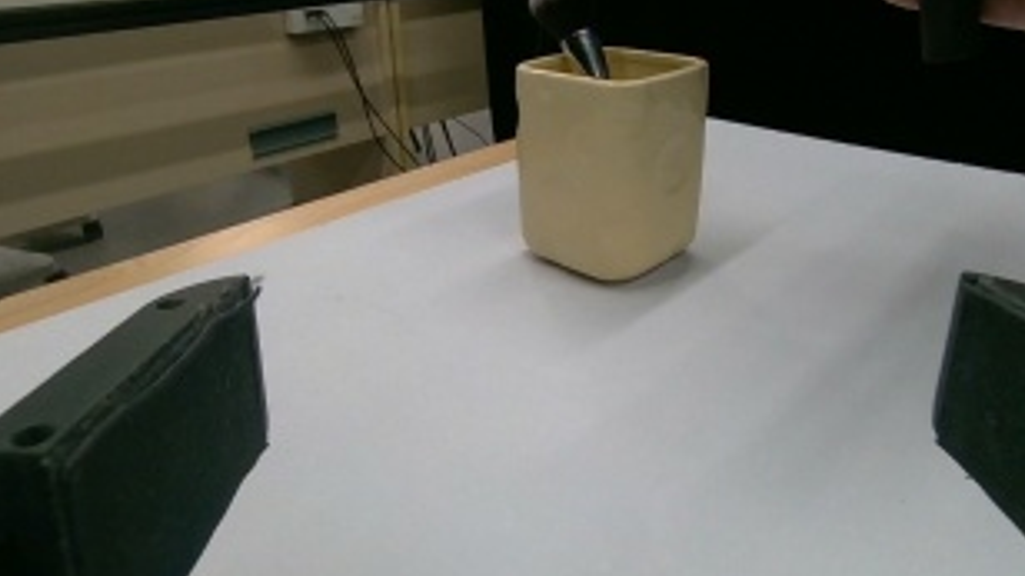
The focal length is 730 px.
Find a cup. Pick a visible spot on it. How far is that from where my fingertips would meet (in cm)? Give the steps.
Where the fingertips would meet: pixel (581, 307), depth ≈ 11.4 cm
Cup: pixel (610, 138), depth ≈ 35.0 cm
Ahead = object depth - fingertip depth = 35.0 - 11.4 = 23.6 cm
Right of the fingertips ≈ 3.4 cm
Down from the fingertips ≈ -6.6 cm
Distance = √(ahead² + right² + down²) = √(23.6² + 3.4² + (-6.6)²) = 24.7 cm
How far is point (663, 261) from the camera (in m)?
0.406
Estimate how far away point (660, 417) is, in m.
0.288
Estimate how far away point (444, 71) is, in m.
1.785
